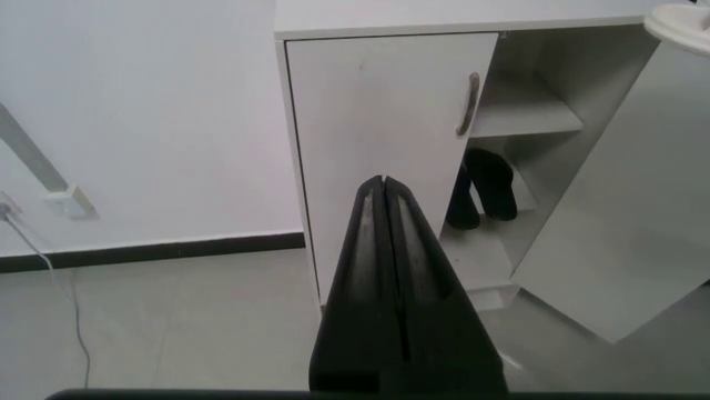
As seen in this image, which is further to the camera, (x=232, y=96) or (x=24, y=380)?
(x=24, y=380)

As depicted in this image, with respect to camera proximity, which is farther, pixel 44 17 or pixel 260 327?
pixel 260 327

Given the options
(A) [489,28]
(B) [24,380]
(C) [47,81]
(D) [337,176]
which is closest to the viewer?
(A) [489,28]

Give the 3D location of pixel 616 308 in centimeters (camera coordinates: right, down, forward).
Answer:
(54.0, 21.2, 73.6)

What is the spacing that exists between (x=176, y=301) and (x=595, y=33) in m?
1.131

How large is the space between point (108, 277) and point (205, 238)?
12.37 inches

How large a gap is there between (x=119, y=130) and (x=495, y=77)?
0.793 m

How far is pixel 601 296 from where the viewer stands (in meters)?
0.744

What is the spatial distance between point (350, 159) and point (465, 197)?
36.7 cm

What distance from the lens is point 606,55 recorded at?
0.567 meters

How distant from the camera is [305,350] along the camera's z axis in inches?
36.63

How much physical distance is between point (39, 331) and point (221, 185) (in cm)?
64.1

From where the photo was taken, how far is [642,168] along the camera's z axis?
56.3cm

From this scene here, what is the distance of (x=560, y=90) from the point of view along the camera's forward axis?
0.686 m

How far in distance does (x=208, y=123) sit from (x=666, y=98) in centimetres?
79.4

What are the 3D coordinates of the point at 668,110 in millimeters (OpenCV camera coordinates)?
(442, -133, 502)

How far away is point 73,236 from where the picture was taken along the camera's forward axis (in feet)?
3.201

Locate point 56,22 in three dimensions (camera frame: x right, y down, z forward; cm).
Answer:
(-49.8, -30.4, 59.7)

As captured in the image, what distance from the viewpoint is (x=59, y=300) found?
1.007m

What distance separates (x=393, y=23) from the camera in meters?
0.392

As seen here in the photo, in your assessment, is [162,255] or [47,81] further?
[162,255]

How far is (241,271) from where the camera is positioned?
106.8cm

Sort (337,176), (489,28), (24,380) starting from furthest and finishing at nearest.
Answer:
1. (24,380)
2. (337,176)
3. (489,28)
